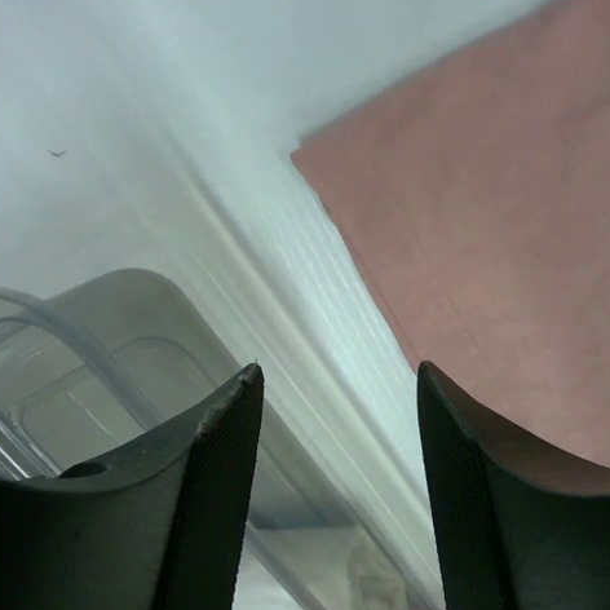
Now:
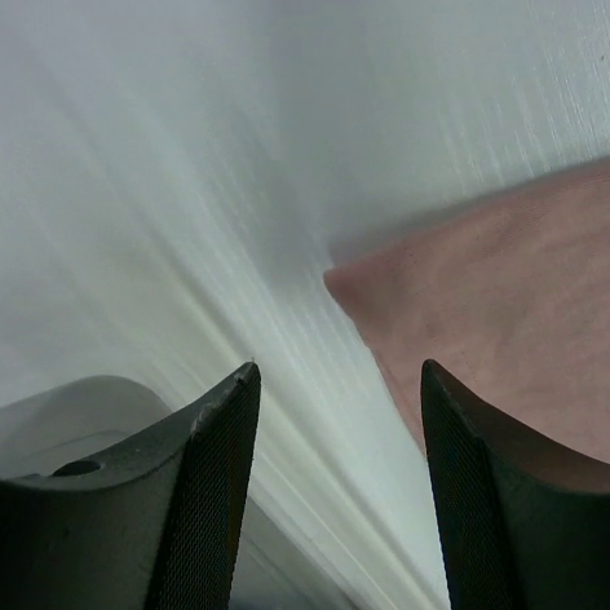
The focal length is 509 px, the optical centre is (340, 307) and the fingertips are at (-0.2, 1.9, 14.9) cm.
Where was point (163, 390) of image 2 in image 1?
[183, 287]
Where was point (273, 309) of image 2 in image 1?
[260, 197]
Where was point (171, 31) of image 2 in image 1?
out of view
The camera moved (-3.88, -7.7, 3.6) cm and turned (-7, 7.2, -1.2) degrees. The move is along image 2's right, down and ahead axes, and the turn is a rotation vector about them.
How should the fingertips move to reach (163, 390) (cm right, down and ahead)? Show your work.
Match in image 1: (183, 287)
Lens distortion: small
With the camera's turn undone = (183, 287) rotated by (7, -7.2, 1.2) degrees = (108, 217)
Disparity in y = 217 - 390 = -173 px
Pixels from centre = 217 - 307 = -90 px
Depth = (focal length * move down - pixels from centre * move ahead) / disparity = (509 * (-7.7) - (-90) * 3.6) / (-173) = (-3919.3 - (-324)) / (-173) = -3595.3 / (-173) = 20.8 cm
Right of the camera = (x - centre x) * depth / focal length = (163 - 340) * 20.8 / 509 = -7.2 cm
Down from the camera = (y - centre y) * depth / focal length = (390 - 307) * 20.8 / 509 = 3.4 cm
Offset = (right, down, depth) - fingertips = (-7.2, 3.4, 20.8) - (-0.2, 1.9, 14.9) = (-7.0, 1.5, 5.9) cm
Between the fingers? no
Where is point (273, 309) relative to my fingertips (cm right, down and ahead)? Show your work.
Match in image 1: (260, 197)
Lens distortion: small
With the camera's turn undone = (260, 197) rotated by (7, -7.2, 1.2) degrees = (192, 123)
Disparity in y = 123 - 309 = -186 px
Pixels from centre = 123 - 307 = -184 px
Depth = (focal length * move down - pixels from centre * move ahead) / disparity = (509 * (-7.7) - (-184) * 3.6) / (-186) = (-3919.3 - (-662.4)) / (-186) = -3256.9 / (-186) = 17.5 cm
Right of the camera = (x - centre x) * depth / focal length = (273 - 340) * 17.5 / 509 = -2.3 cm
Down from the camera = (y - centre y) * depth / focal length = (309 - 307) * 17.5 / 509 = 0.1 cm
Offset = (right, down, depth) - fingertips = (-2.3, 0.1, 17.5) - (-0.2, 1.9, 14.9) = (-2.1, -1.8, 2.6) cm
Between the fingers? no
